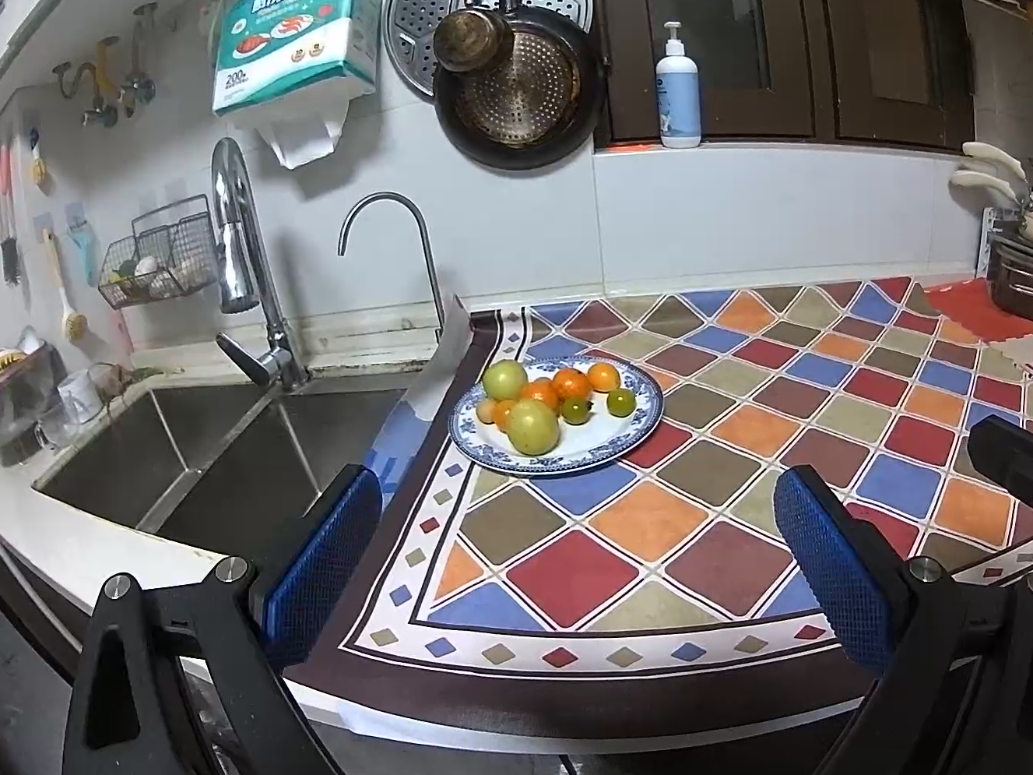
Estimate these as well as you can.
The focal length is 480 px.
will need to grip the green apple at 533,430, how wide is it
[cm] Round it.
Approximately 5 cm.
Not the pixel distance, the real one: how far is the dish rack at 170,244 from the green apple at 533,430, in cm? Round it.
Approximately 81 cm.
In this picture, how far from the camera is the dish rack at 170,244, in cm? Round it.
Approximately 65 cm.
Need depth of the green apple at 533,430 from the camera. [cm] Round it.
Approximately 42 cm.
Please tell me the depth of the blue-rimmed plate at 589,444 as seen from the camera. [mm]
Approximately 441 mm.
